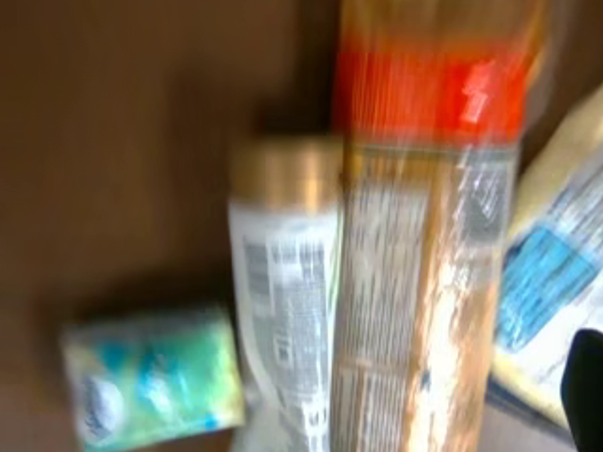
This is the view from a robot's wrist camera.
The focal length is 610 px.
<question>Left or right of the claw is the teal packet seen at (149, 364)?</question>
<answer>Left!</answer>
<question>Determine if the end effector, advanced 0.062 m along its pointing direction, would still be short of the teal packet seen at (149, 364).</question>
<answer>yes</answer>
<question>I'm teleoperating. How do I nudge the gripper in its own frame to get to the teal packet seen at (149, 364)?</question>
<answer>Left: 0.052 m, down: 0.132 m, forward: 0.131 m</answer>
